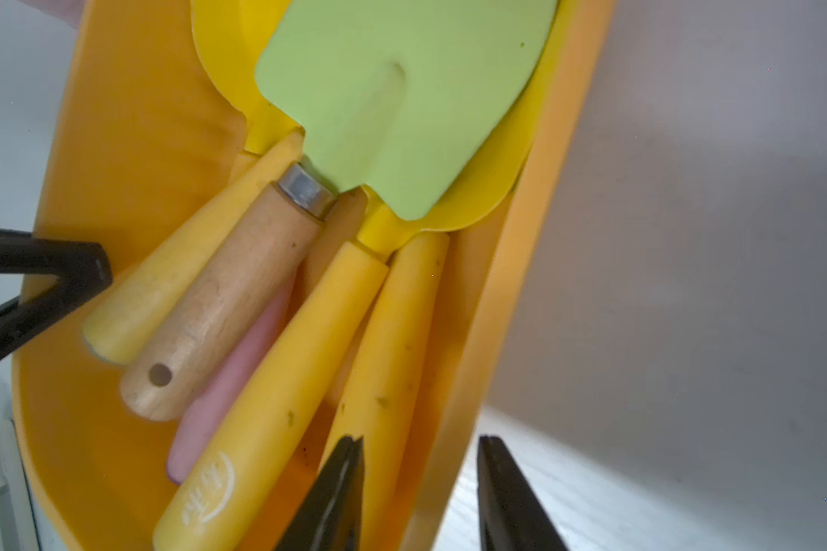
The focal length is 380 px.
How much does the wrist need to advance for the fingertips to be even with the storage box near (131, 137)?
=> 8.8 cm.
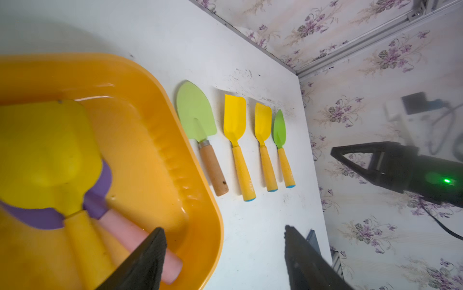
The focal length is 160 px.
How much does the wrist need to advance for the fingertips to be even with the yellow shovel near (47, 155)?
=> 6.5 cm.
